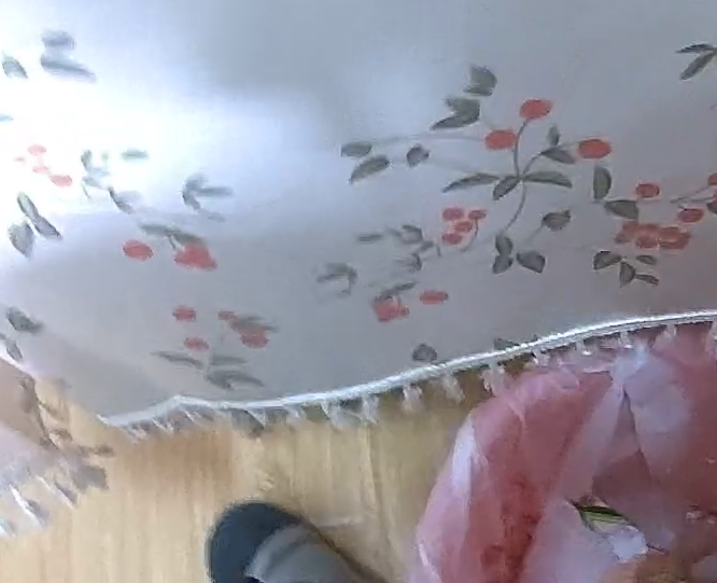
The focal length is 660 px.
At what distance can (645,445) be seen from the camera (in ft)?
1.365

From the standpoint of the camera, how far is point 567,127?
17.6 cm

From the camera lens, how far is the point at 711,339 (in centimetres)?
32.3

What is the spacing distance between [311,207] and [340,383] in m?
0.134

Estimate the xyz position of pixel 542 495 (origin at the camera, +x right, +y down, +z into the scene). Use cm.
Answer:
(13.1, 14.7, 45.1)

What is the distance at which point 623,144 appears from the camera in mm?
179

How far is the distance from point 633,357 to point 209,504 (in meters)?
0.478

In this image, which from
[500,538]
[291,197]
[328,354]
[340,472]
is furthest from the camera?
[340,472]

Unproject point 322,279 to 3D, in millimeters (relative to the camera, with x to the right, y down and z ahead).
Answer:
(-13, -5, 245)

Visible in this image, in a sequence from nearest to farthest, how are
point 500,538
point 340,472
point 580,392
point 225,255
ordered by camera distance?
point 225,255, point 580,392, point 500,538, point 340,472

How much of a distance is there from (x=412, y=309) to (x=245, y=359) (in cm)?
8.1

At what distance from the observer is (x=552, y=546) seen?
46.3 cm

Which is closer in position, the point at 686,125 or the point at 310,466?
the point at 686,125

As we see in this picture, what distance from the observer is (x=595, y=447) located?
41.2cm

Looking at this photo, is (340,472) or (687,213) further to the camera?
(340,472)

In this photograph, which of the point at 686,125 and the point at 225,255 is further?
the point at 225,255

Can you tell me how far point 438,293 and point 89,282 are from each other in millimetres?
136

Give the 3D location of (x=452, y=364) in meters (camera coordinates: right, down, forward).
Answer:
(0.045, 0.035, 0.311)

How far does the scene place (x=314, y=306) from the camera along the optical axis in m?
0.261

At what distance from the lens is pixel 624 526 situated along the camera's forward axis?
473 mm

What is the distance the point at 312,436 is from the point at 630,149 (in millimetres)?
531

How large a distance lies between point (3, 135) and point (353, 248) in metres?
0.123

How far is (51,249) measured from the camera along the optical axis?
0.219 metres
